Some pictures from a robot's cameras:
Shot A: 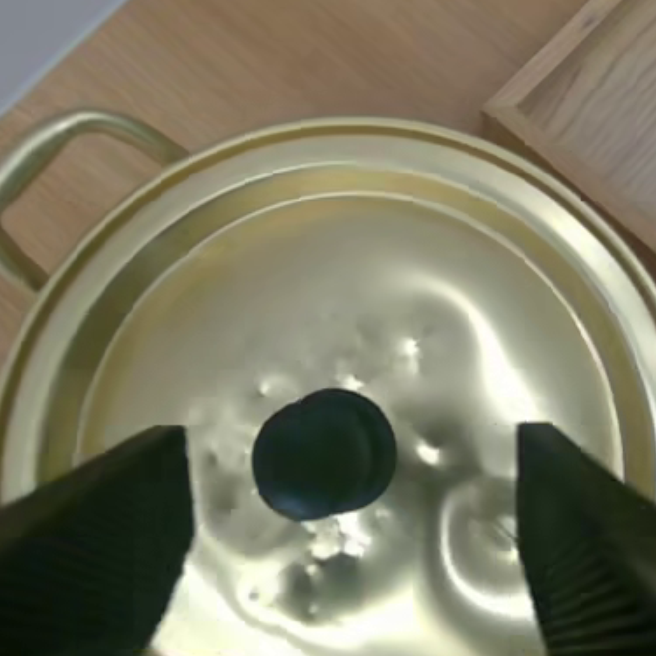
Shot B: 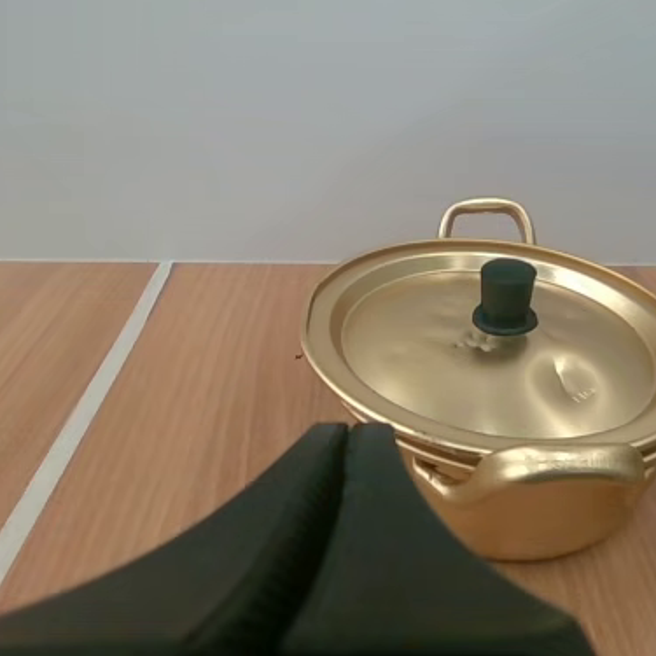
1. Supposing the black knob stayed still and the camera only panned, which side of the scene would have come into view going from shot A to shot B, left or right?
Left
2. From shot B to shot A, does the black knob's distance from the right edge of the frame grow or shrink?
Grow
